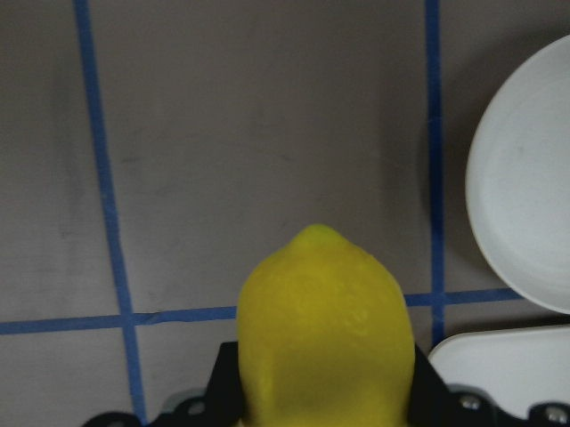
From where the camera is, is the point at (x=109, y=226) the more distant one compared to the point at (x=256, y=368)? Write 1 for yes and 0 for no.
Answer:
1
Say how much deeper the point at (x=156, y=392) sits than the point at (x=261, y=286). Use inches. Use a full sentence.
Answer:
Subtracting the depth of the point at (x=261, y=286) from that of the point at (x=156, y=392) gives 7.3 inches.
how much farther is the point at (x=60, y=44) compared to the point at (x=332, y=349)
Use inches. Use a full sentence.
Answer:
The additional distance from the camera to the point at (x=60, y=44), beyond the point at (x=332, y=349), is 6.0 inches.
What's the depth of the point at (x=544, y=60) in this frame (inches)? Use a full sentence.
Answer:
The distance from the camera to the point at (x=544, y=60) is 10.6 inches.
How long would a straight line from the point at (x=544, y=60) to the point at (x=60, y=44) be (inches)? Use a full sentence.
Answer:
The Euclidean distance from the point at (x=544, y=60) to the point at (x=60, y=44) measures 12.7 inches.
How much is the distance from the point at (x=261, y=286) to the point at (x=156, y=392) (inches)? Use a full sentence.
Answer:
The distance from the point at (x=261, y=286) to the point at (x=156, y=392) is 9.3 inches.
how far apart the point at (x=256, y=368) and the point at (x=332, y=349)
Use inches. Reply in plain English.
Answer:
Straight-line distance, the point at (x=256, y=368) to the point at (x=332, y=349): 1.0 inches.
